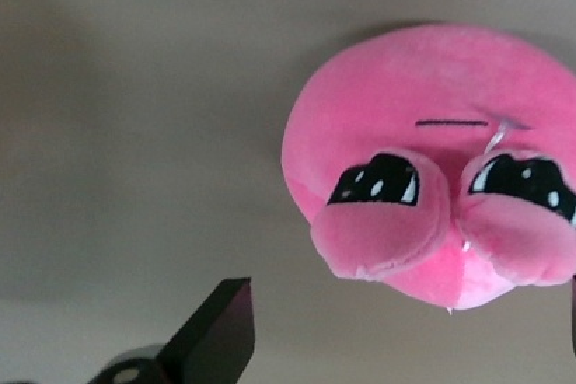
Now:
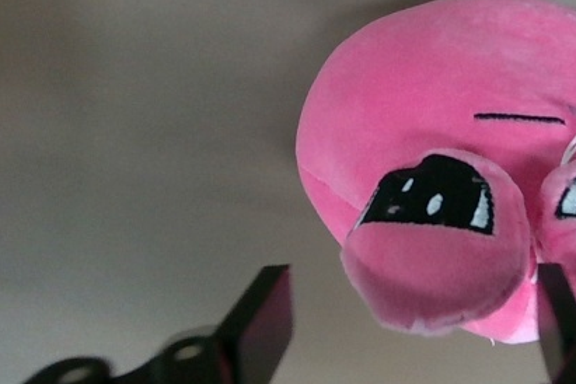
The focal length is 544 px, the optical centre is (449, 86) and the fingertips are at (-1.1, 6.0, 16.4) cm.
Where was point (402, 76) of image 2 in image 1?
[362, 93]
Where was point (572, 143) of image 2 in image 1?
[491, 140]
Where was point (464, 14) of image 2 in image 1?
[411, 42]
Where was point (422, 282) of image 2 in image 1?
[363, 241]
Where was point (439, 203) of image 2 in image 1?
[380, 187]
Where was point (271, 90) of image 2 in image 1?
[262, 111]
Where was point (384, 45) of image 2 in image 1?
[347, 71]
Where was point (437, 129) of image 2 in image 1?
[387, 135]
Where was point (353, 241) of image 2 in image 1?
[319, 219]
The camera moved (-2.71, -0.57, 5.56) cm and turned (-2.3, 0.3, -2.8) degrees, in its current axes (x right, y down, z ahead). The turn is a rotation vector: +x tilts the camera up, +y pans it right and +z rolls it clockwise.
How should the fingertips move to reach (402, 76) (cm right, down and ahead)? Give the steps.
Same point in image 1: (362, 93)
Lens distortion: small
Without the rotation = (362, 93) rotated by (2.3, -0.3, 2.8) degrees = (359, 67)
Shift in x = 359 - 402 = -43 px
Pixels from centre = 359 - 449 = -90 px
Depth = (focal length * move right - pixels from centre * move ahead) / shift = (544 * (-2.71) - (-90) * 5.56) / (-43) = (-1474.24 - (-500.4)) / (-43) = -973.84 / (-43) = 22.6 cm
Right of the camera = (x - centre x) * depth / focal length = (402 - 449) * 22.6 / 544 = -2.0 cm
Down from the camera = (y - centre y) * depth / focal length = (76 - 86) * 22.6 / 544 = -0.4 cm
Offset = (right, down, depth) - fingertips = (-2.0, -0.4, 22.6) - (-1.1, 6.0, 16.4) = (-0.9, -6.4, 6.2) cm
Between the fingers? no
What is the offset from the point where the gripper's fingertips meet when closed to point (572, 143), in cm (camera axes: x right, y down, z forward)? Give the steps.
Same point in image 1: (491, 140)
Lens distortion: small
Without the rotation = (491, 140) rotated by (2.3, -0.3, 2.8) degrees = (486, 120)
Shift in x = 486 - 572 = -86 px
Pixels from centre = 486 - 449 = 37 px
Depth = (focal length * move right - pixels from centre * move ahead) / shift = (544 * (-2.71) - 37 * 5.56) / (-86) = (-1474.24 - 205.72) / (-86) = -1679.96 / (-86) = 19.5 cm
Right of the camera = (x - centre x) * depth / focal length = (572 - 449) * 19.5 / 544 = 4.4 cm
Down from the camera = (y - centre y) * depth / focal length = (143 - 86) * 19.5 / 544 = 2.0 cm
Offset = (right, down, depth) - fingertips = (4.4, 2.0, 19.5) - (-1.1, 6.0, 16.4) = (5.5, -4.0, 3.1) cm
Between the fingers? no
